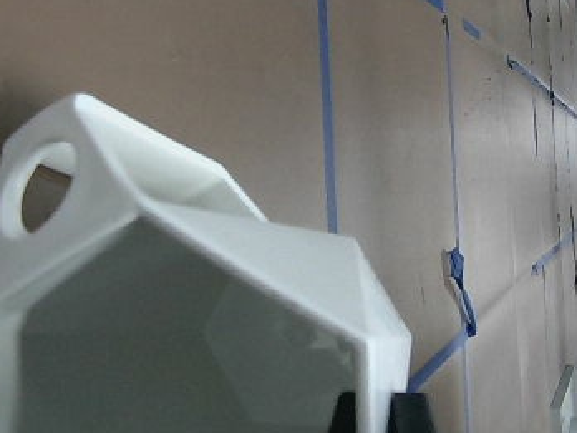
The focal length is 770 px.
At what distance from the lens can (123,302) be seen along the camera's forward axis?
0.188m

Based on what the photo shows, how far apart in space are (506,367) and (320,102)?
1.544 feet

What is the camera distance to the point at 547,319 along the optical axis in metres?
1.024

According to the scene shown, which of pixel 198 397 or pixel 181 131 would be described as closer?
pixel 198 397

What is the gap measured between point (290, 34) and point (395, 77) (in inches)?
5.51

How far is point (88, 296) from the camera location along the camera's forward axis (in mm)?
173

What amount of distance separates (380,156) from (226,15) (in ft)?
0.540

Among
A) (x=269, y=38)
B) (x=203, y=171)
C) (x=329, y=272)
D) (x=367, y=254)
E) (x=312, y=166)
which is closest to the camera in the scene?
(x=329, y=272)

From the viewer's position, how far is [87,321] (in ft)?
0.584

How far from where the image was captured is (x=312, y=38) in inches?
12.61

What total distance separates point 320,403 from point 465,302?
0.391 meters

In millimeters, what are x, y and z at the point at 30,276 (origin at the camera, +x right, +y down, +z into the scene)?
(-46, 10, 140)

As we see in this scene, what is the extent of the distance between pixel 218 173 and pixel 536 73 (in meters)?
0.893

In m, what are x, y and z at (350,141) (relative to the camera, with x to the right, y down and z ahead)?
(0.029, -0.035, 0.360)

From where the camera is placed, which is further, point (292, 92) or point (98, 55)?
point (292, 92)

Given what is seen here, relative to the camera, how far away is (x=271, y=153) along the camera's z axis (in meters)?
0.282

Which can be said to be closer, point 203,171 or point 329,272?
point 329,272

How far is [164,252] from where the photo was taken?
7.05 inches

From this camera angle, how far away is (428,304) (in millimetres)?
476

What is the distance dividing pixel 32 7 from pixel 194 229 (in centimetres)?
7.2

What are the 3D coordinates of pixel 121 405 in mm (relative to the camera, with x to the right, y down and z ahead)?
(-39, 44, 185)

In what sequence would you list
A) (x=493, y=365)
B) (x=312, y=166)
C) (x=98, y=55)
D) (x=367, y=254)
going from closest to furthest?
(x=98, y=55) < (x=312, y=166) < (x=367, y=254) < (x=493, y=365)

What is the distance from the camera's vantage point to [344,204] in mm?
349
